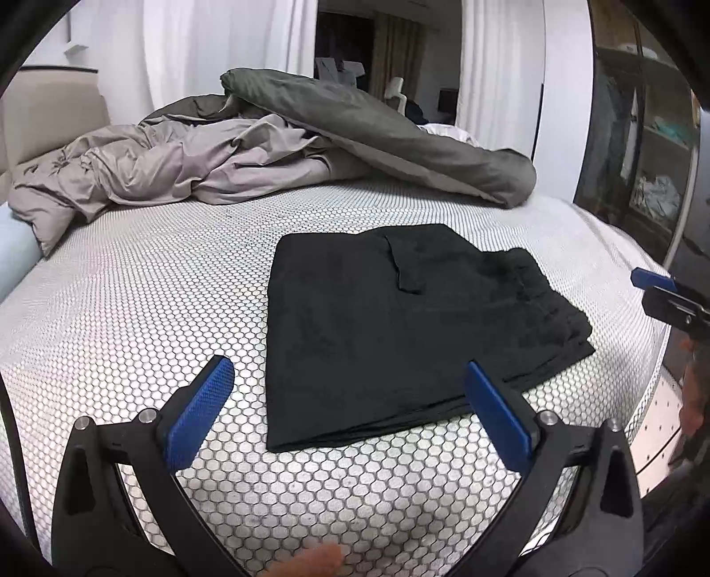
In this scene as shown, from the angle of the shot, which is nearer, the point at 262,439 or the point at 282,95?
the point at 262,439

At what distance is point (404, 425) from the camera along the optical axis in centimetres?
22.2

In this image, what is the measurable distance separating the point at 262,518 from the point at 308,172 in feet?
2.542

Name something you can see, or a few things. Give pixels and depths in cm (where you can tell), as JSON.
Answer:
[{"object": "crumpled grey duvet", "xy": [187, 169], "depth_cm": 59.4}, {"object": "bed", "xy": [124, 310]}, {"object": "pants", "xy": [399, 328]}]

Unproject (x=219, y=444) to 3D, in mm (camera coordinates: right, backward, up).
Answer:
(-114, -197, -136)

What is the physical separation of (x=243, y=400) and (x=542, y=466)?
0.845 ft

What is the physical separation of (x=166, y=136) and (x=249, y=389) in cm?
102.0

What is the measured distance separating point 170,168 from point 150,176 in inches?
2.63

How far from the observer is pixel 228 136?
63.8 centimetres

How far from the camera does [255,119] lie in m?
0.809

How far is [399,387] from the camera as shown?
0.811 feet

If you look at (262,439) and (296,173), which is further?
(296,173)

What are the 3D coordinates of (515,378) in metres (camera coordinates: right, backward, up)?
(0.187, -0.255, -0.098)

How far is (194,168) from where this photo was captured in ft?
1.959

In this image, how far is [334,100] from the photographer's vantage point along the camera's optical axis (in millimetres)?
685

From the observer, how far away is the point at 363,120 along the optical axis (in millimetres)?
679

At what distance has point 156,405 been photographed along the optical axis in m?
0.218

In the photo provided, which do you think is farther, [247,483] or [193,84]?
[193,84]
